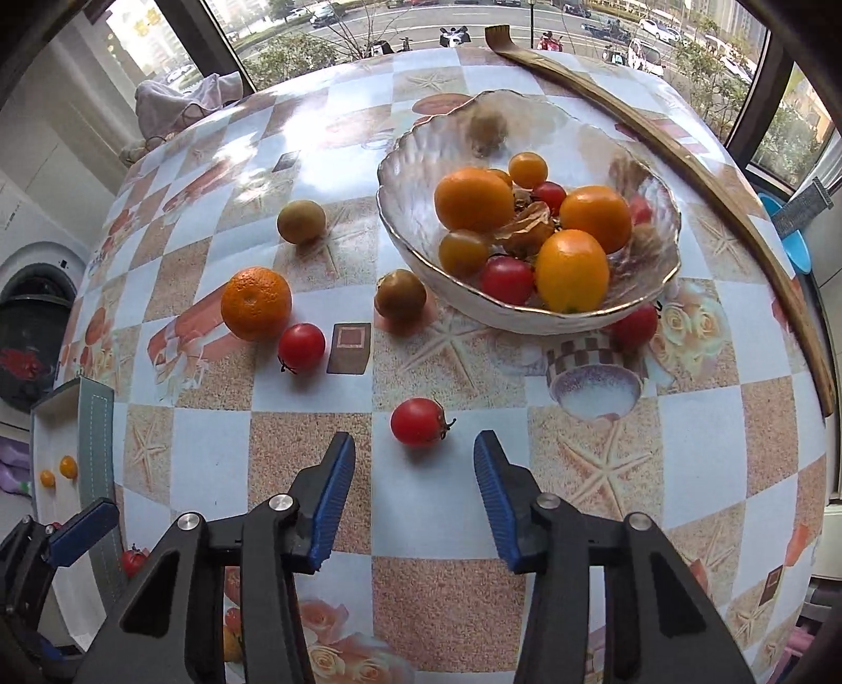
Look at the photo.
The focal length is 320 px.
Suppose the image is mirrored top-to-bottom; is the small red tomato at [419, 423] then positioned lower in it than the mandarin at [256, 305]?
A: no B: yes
A: no
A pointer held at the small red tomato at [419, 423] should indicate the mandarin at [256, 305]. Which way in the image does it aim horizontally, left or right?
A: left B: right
A: left
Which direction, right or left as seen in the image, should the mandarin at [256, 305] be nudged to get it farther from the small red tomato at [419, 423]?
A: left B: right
A: left
